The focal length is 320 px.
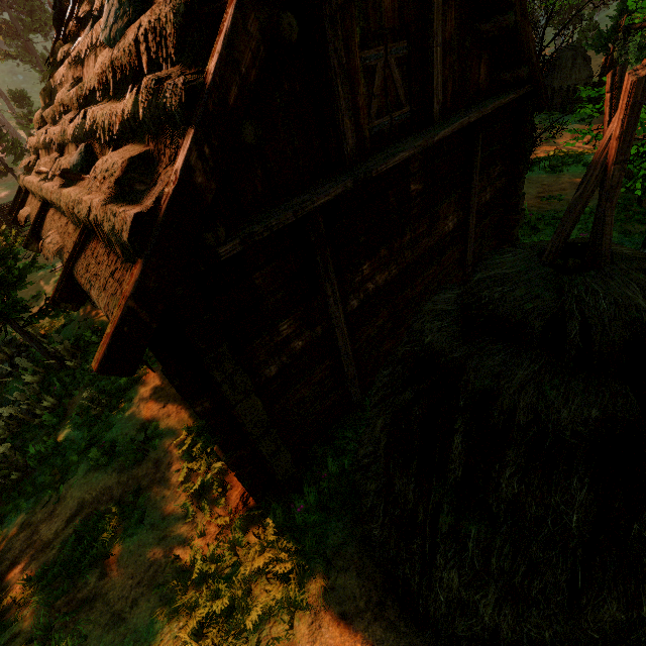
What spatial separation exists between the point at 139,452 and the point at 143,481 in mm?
553

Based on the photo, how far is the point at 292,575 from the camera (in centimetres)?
352

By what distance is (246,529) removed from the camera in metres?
4.39

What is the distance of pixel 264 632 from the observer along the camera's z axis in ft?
10.6

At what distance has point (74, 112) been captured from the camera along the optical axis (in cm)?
583

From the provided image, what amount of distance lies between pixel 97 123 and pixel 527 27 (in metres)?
6.72

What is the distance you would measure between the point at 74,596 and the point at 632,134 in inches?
270

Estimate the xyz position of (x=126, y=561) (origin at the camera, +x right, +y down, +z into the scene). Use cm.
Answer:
(-269, 327, 442)

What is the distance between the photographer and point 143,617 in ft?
12.2

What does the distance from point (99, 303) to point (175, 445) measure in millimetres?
3801

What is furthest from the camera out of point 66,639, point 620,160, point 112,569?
point 112,569

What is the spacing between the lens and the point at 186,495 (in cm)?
520

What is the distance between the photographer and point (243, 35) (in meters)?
2.47

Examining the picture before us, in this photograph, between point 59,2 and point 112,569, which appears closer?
point 112,569

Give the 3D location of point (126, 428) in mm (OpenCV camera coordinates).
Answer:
(-4024, 2162, 6621)

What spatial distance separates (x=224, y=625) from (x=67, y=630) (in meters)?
2.06

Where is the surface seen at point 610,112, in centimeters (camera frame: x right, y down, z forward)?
(133, -97, 150)

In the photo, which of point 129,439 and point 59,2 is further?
point 59,2

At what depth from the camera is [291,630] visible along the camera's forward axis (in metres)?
3.17

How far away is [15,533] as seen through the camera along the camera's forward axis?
228 inches

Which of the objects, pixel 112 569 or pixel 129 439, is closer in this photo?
pixel 112 569

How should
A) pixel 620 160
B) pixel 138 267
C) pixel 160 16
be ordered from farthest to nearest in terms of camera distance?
pixel 160 16
pixel 138 267
pixel 620 160

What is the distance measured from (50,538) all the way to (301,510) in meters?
4.37
